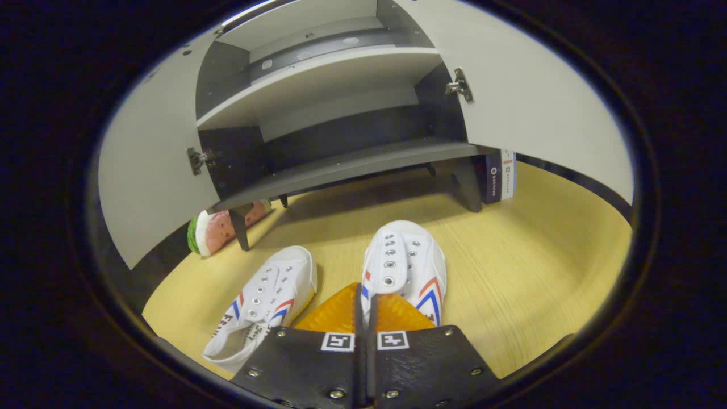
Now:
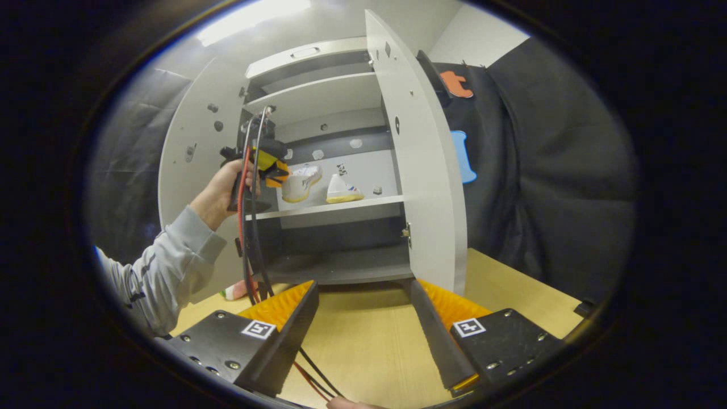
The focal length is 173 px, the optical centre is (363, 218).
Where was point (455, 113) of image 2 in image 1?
out of view
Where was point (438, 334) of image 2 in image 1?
on the gripper
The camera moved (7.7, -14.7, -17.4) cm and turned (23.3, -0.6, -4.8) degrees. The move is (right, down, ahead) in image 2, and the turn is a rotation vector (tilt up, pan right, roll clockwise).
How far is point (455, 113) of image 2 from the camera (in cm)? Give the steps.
In image 1: out of view, so can't triangulate
Estimated depth ≈ 63.5 cm
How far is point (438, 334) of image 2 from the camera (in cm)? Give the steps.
In image 1: it moves with the camera, so can't triangulate
Estimated depth ≈ 6.6 cm
